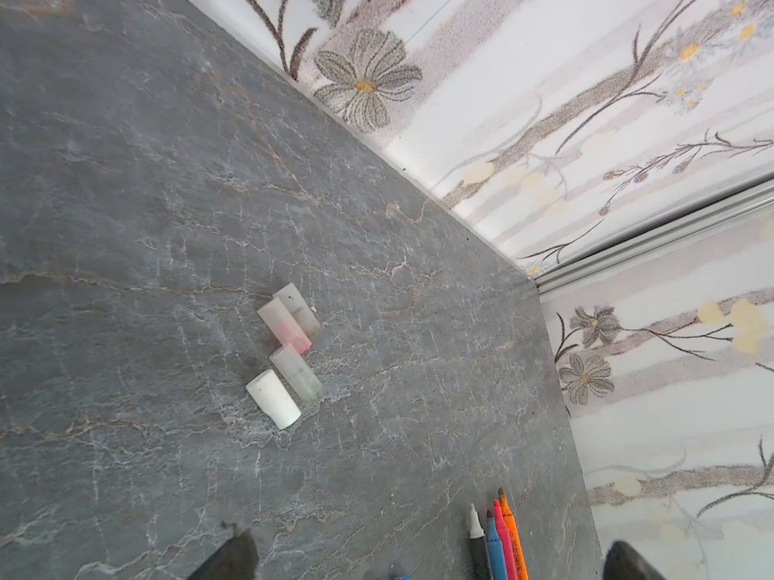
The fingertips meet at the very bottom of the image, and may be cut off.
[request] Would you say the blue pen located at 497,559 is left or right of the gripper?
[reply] right
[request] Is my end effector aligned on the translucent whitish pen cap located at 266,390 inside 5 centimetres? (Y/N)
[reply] N.
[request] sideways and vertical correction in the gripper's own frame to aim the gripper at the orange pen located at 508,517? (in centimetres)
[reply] right 8.5, down 25.5
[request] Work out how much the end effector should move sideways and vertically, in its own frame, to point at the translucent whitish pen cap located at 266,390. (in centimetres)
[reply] left 8.9, down 3.8
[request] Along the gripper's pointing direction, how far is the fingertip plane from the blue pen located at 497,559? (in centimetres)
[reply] 17.3
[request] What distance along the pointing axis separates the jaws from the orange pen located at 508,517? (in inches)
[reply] 8.6
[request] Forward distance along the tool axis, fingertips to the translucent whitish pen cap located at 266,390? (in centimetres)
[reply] 12.0
